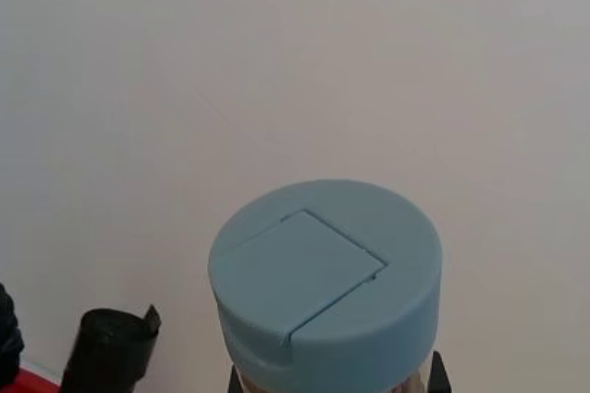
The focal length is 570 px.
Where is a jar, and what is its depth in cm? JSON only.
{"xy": [324, 271], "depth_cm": 10.1}
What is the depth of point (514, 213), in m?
0.393
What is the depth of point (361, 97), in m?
0.399
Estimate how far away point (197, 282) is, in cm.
46.6
